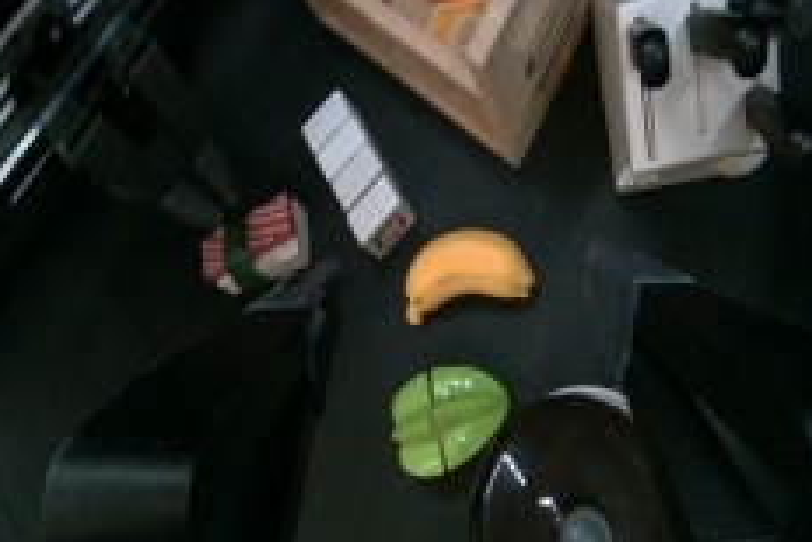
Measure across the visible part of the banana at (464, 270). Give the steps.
Real size ≈ 8.5 cm
Edges: (403, 286), (521, 256)
Apparent size = √((521 - 403)² + (286 - 256)²) = 122 px
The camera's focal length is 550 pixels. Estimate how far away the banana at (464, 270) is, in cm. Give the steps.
Depth = focal length · real size / apparent size = 550 · 8.5 / 122 = 38.3 cm
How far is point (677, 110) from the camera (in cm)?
27.0
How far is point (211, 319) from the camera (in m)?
0.454
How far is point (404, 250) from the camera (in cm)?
41.9
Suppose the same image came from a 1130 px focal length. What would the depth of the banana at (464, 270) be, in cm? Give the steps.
Depth = focal length · real size / apparent size = 1130 · 8.5 / 122 = 78.7 cm
